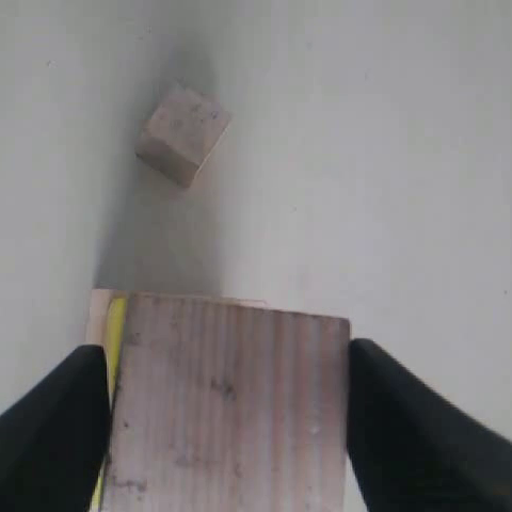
1. Sweeping your gaze up the frame from its lower edge, which would you notice first, the pale wood block at (233, 394) or the small wood cube at (178, 139)?
The pale wood block
2. Suppose the small wood cube at (178, 139) and the pale wood block at (233, 394) traded spots. Would the small wood cube at (178, 139) then be farther from the camera than the pale wood block at (233, 394)?
No
3. If this image were a map with north pointing up, which of the pale wood block at (233, 394) or the small wood cube at (178, 139) would lie further north?
The small wood cube
